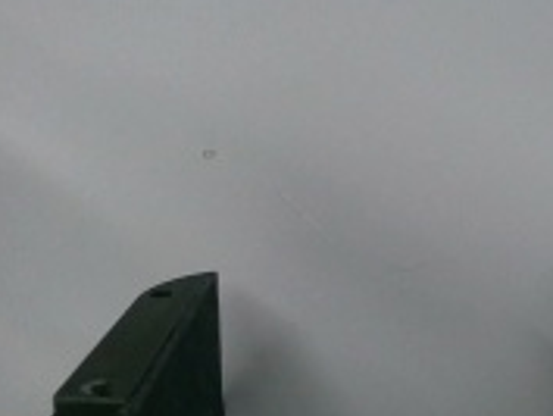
pixel (260, 405) distance from lens (millimeters): 104
pixel (388, 276) z distance from camera (millimeters): 113
depth reading for pixel (301, 151) (millimeters): 129
camera-to-pixel (401, 323) distance (millimeters): 108
viewer distance to pixel (145, 220) (millimeters): 124
pixel (110, 261) camera depth (millimeters): 120
distance camera to pixel (201, 7) (millimeters): 152
